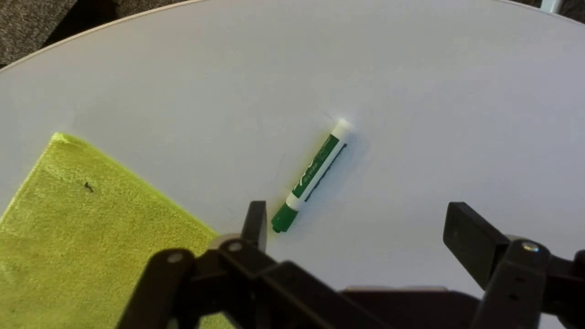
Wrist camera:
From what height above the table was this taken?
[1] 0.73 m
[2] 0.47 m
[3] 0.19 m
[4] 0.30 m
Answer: [4] 0.30 m
